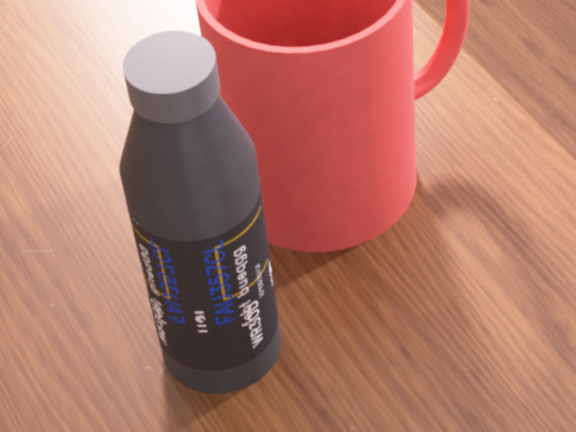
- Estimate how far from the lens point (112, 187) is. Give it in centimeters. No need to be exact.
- Roughly 65 centimetres.
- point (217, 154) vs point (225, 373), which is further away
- Point (225, 373) is further.
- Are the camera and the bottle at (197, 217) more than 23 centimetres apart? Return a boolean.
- True
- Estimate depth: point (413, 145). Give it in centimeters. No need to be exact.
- I'd say 61 centimetres.
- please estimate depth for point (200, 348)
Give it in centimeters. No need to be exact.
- 55 centimetres, roughly.
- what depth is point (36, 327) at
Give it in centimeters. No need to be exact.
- The depth is 60 centimetres.
